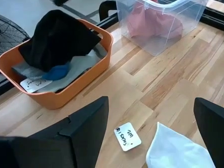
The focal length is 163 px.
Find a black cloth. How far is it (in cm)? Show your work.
Position in the image: (60, 37)
Edges: (40, 69), (77, 20)
Apparent span = sqrt((77 - 40)**2 + (69 - 20)**2) = 61 px
Actual span ~ 12.4 cm
Depth = focal length * actual span / apparent span = 163 * 12.4 / 61 = 33.1 cm
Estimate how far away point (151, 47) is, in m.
0.43
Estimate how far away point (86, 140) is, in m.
0.07
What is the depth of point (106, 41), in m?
0.38
